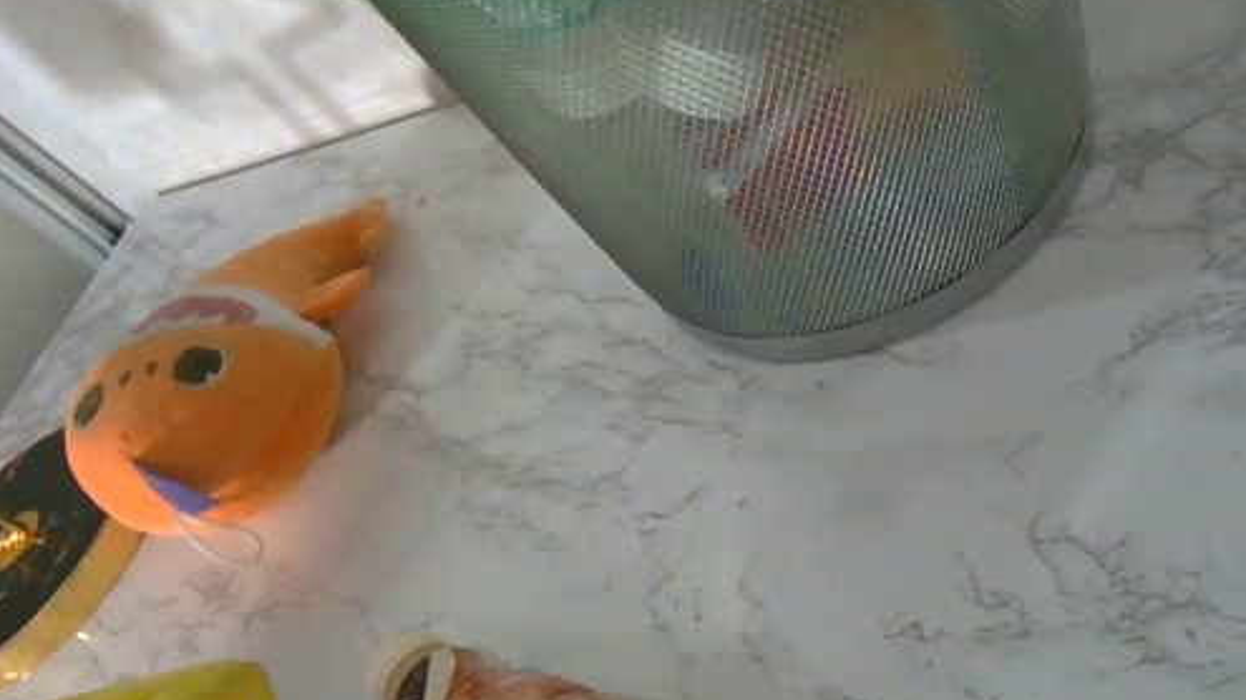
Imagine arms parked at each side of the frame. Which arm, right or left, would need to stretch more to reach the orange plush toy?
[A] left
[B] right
B
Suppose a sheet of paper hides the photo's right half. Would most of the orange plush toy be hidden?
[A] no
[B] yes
A
